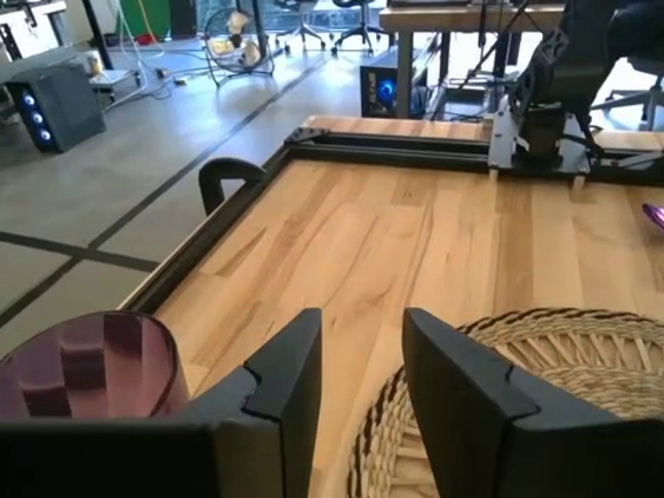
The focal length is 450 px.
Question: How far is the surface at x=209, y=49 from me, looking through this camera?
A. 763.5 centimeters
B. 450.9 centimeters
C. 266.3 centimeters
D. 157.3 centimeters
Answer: B

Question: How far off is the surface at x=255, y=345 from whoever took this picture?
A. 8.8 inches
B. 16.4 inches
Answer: B

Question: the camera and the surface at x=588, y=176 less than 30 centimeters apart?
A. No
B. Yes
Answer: A

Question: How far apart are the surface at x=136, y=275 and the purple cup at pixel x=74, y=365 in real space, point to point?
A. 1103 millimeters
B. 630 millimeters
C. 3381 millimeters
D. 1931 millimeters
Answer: D

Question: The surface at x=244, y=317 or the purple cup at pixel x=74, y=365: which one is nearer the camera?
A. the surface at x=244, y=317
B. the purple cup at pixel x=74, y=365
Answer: B

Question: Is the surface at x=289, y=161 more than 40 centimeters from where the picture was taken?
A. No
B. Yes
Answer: B

